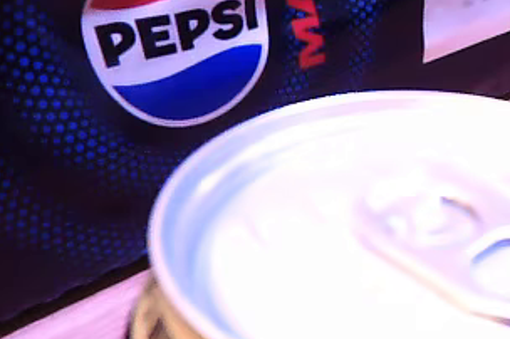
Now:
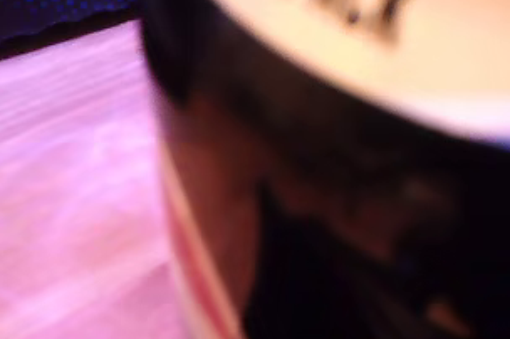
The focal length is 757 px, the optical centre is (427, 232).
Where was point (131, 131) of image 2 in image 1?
out of view
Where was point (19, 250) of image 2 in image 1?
out of view
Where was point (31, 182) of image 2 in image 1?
out of view
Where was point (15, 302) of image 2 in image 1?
out of view
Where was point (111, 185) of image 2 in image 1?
out of view
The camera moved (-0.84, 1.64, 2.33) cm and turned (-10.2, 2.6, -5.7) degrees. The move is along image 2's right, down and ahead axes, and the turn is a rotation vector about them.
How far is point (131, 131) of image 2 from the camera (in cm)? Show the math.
Same point in image 1: out of view, so can't triangulate
Depth ≈ 19.0 cm
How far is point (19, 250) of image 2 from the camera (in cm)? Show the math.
Same point in image 1: out of view, so can't triangulate
Depth ≈ 15.9 cm
